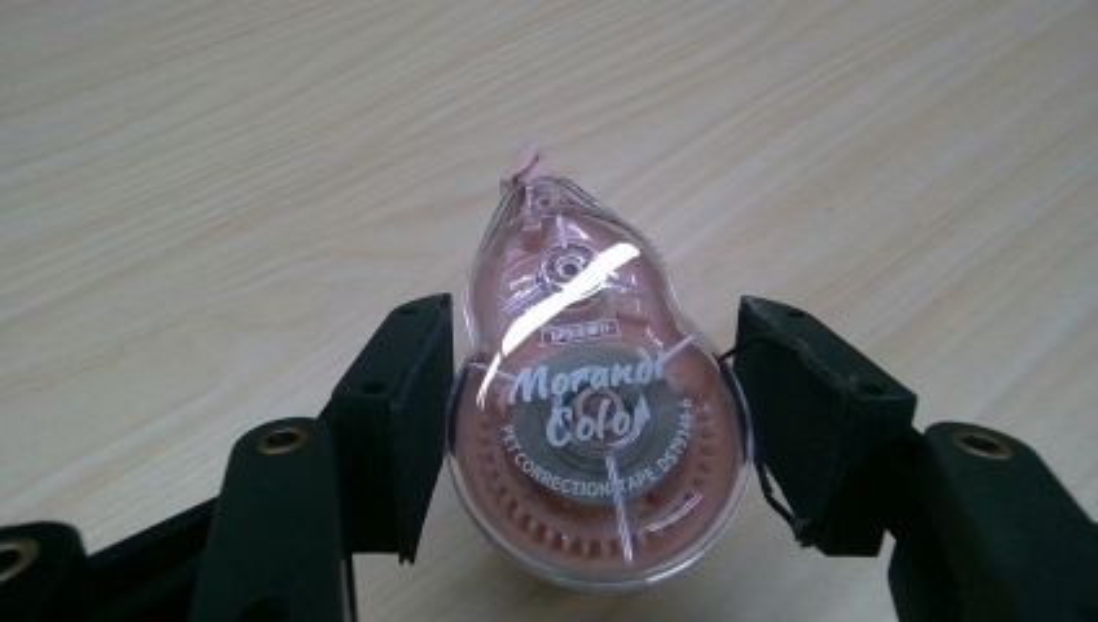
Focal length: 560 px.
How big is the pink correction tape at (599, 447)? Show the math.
Physical size: about 6.4 cm
Edge pixels: (481, 246), (676, 570)
Size in the image = sqrt((676 - 481)^2 + (570 - 246)^2) = 378 px
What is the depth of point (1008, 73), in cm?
21.7
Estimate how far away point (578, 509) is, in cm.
7.6
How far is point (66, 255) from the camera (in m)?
0.181
